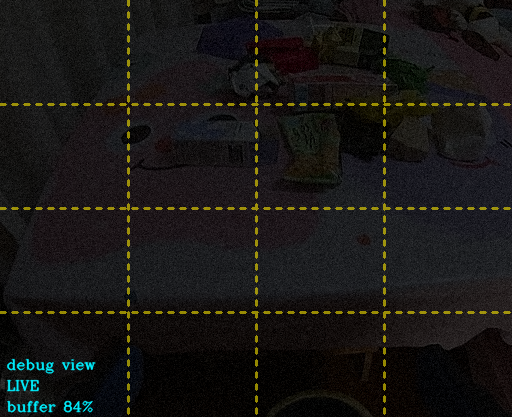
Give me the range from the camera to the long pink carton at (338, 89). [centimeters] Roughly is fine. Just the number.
41
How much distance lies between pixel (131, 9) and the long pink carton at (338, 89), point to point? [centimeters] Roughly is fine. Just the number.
62
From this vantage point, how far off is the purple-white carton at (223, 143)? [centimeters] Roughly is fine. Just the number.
35
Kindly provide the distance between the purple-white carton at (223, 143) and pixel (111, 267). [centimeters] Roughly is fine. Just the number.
16
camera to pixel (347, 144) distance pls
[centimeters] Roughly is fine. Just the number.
37
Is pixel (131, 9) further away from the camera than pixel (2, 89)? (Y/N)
Y
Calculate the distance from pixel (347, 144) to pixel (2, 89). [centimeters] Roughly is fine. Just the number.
46
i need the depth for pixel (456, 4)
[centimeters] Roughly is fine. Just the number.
113
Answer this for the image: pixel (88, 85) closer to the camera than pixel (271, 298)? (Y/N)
N
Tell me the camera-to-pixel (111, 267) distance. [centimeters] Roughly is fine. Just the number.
28
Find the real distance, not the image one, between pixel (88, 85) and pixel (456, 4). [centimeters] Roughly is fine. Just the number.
145
